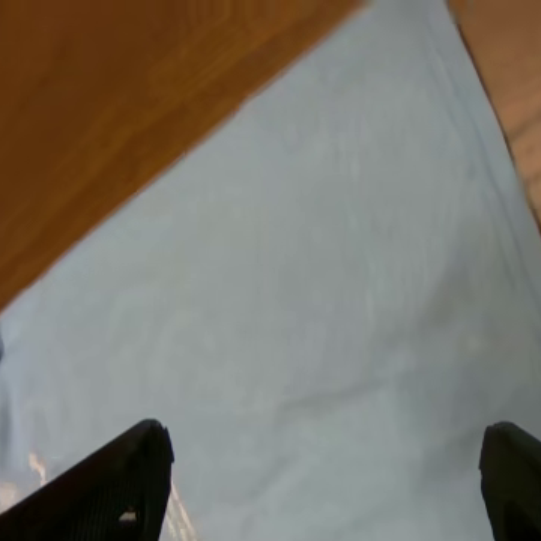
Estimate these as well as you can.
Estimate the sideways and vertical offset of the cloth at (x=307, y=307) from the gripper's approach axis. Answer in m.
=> The alignment correction needed for the cloth at (x=307, y=307) in the gripper frame is 0.009 meters to the left and 0.046 meters down.
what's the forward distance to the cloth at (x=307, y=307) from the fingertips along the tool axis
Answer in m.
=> Only counting the approach direction, the cloth at (x=307, y=307) is forward of the fingertip plane by 0.139 meters.
